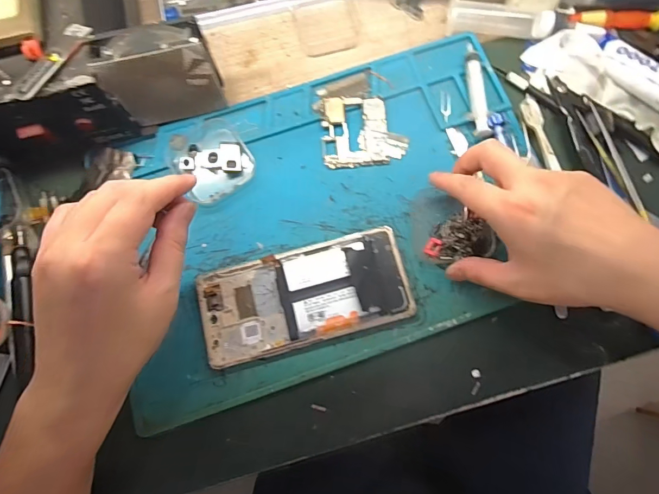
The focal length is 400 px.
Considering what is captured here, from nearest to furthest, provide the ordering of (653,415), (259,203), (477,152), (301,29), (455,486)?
(477,152) < (259,203) < (301,29) < (455,486) < (653,415)

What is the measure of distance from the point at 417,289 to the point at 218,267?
0.538 ft

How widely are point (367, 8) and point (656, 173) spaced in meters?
0.307

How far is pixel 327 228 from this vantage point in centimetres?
33.7

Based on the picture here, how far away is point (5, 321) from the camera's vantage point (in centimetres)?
31.3

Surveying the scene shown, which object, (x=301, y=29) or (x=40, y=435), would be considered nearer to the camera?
(x=40, y=435)

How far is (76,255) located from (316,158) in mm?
202

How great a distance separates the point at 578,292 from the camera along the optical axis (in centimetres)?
24.1

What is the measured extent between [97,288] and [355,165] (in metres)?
0.218

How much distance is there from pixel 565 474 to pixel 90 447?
22.37 inches

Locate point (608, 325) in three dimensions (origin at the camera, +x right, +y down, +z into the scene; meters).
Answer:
(0.219, 0.061, 0.308)

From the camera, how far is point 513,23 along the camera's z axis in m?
0.367

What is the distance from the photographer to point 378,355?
0.314 meters

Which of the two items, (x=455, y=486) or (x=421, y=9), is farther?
(x=455, y=486)

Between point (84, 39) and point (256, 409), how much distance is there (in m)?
0.302

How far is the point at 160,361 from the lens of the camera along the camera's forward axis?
1.049 ft

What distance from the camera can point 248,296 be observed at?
1.067 ft

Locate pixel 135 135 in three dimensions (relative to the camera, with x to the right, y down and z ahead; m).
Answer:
(-0.174, -0.101, 0.357)

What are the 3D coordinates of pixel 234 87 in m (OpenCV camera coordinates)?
(-0.091, -0.156, 0.379)

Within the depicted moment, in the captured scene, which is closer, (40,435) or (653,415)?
(40,435)

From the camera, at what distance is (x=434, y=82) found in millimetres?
359

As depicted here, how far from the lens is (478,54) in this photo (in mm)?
358

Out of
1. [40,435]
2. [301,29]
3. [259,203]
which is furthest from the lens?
[301,29]
